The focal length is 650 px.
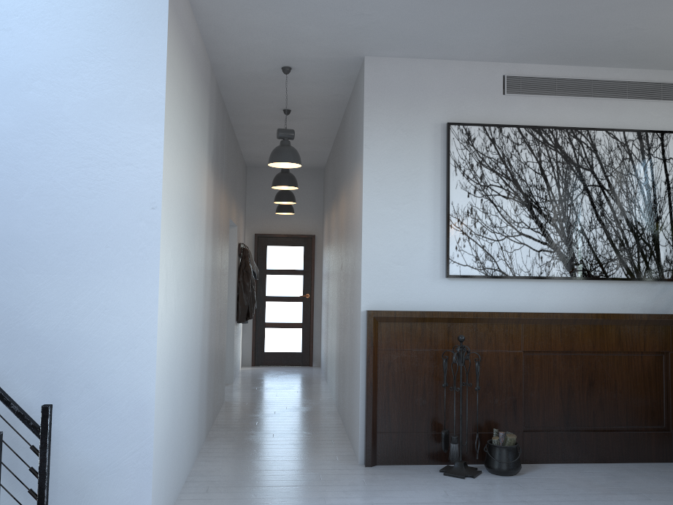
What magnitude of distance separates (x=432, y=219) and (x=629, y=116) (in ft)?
6.36

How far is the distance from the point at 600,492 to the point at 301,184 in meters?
7.39

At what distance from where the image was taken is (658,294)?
5433 millimetres

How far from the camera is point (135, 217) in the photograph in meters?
3.53

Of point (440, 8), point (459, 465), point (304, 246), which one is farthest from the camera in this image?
point (304, 246)

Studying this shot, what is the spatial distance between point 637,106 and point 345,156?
2860 mm

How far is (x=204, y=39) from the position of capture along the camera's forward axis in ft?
16.4

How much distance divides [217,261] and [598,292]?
3.56 meters

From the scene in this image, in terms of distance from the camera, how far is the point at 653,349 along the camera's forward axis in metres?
5.38

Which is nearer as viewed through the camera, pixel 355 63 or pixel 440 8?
pixel 440 8

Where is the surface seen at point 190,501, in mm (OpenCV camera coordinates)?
(-952, 1628, 4283)

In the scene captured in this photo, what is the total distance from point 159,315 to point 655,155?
4.29 metres

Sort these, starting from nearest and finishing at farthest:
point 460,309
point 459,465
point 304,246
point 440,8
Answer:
point 440,8, point 459,465, point 460,309, point 304,246

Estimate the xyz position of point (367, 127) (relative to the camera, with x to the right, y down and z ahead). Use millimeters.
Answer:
(255, -1026, 5290)

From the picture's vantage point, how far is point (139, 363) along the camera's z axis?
3.51 m

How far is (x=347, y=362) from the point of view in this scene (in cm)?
629

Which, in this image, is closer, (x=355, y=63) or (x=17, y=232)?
(x=17, y=232)

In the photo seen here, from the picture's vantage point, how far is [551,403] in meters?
5.34

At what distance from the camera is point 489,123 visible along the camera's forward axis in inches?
212

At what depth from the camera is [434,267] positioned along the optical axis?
17.4 ft

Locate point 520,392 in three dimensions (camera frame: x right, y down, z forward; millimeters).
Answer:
(1499, 1139, 5272)

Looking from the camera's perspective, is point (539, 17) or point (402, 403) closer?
point (539, 17)

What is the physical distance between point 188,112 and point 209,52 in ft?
3.67
